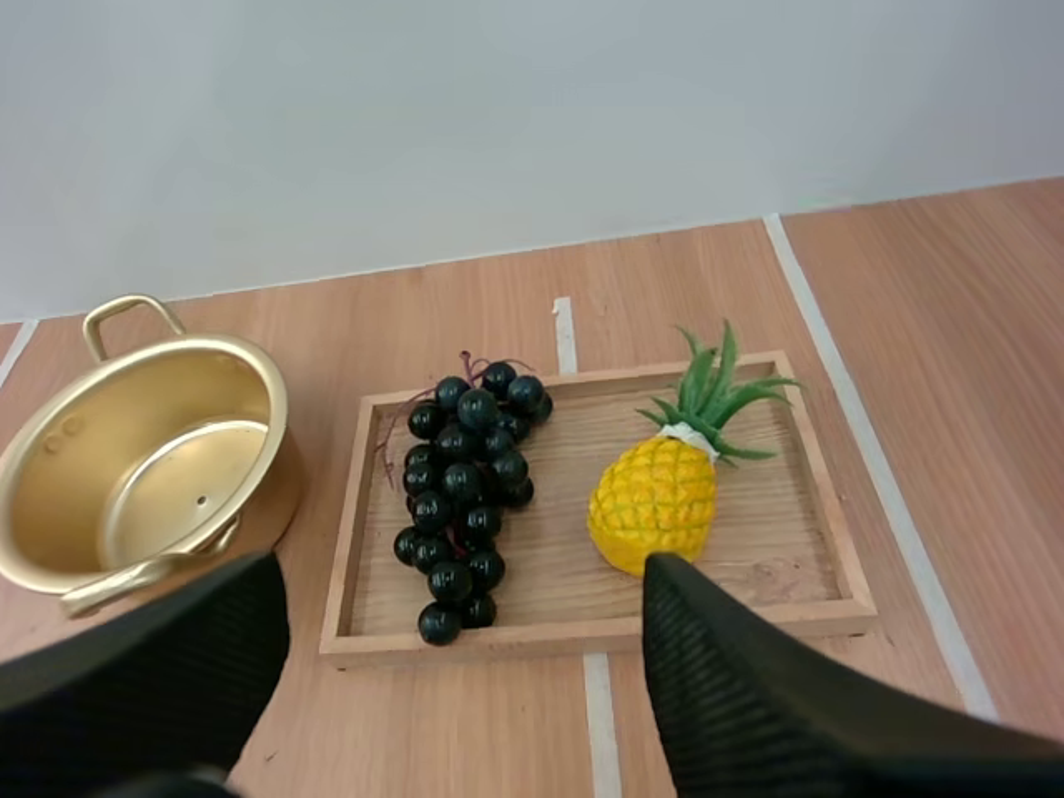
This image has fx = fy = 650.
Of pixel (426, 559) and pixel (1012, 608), pixel (426, 559) is higher.
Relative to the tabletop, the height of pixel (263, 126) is thirteen centimetres.
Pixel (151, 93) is sixteen centimetres above the tabletop.
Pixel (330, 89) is fifteen centimetres above the tabletop.
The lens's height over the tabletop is thirty-three centimetres.
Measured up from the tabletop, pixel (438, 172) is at eight centimetres.
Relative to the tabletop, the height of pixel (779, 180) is three centimetres.
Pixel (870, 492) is zero centimetres above the tabletop.
